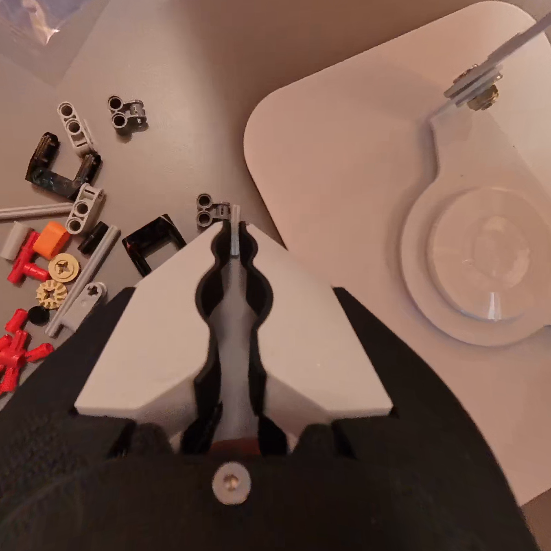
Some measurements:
Operator: 32 centimetres — is point x=33, y=343 closer than that to the camera?
Robot: yes
Operator: What depth would a depth sensor at the camera report for the dark grey connector located at x=212, y=210?
Robot: 14.6 centimetres
Operator: The dark grey connector located at x=212, y=210 from point x=359, y=328, distance?
Robot: 8.9 centimetres
Operator: Depth check: is point x=298, y=376 in front of point x=190, y=91 from the camera's point of view?
Robot: yes
Operator: Does point x=205, y=208 fall at a range of less than 30 centimetres from the camera?
Robot: yes
Operator: What's the camera depth reading for the book stand located at x=331, y=161?
Robot: 15.9 centimetres
